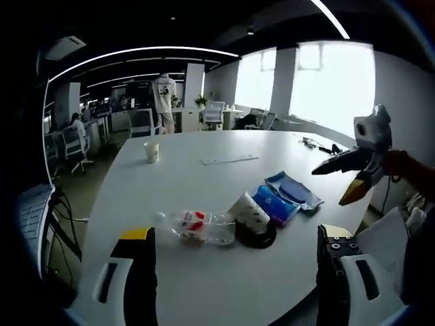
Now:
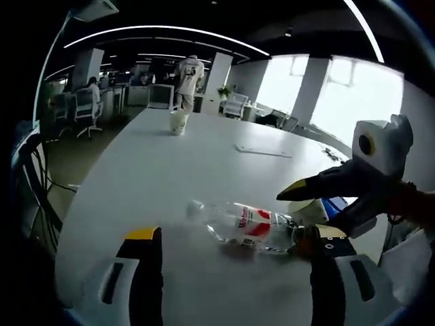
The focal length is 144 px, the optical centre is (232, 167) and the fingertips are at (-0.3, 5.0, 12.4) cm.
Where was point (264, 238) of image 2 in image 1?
[202, 232]
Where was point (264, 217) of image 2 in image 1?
[199, 217]
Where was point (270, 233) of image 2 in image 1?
[207, 228]
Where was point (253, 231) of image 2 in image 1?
[193, 227]
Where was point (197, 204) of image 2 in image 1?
[160, 215]
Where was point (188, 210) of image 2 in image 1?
[155, 220]
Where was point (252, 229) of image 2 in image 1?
[191, 226]
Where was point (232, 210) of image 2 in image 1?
[180, 215]
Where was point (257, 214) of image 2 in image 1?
[195, 215]
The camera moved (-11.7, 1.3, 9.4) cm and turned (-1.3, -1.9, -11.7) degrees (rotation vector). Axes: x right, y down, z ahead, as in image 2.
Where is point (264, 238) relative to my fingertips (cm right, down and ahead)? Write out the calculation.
Same point in image 1: (202, 232)
Lens distortion: too large to triangulate
Depth by eye ≈ 17.0 cm
Right of the camera ≈ 4.3 cm
Down from the camera ≈ 9.3 cm
From the fingertips = (right, down, depth) - fingertips = (4.3, 9.3, 17.0) - (-0.3, 5.0, 12.4) = (4.6, 4.3, 4.6) cm
Between the fingers? no
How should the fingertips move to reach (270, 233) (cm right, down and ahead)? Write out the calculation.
Same point in image 1: (207, 228)
Lens distortion: too large to triangulate
Depth by eye ≈ 17.2 cm
Right of the camera ≈ 5.1 cm
Down from the camera ≈ 8.7 cm
From the fingertips = (right, down, depth) - fingertips = (5.1, 8.7, 17.2) - (-0.3, 5.0, 12.4) = (5.4, 3.7, 4.8) cm
Between the fingers? no
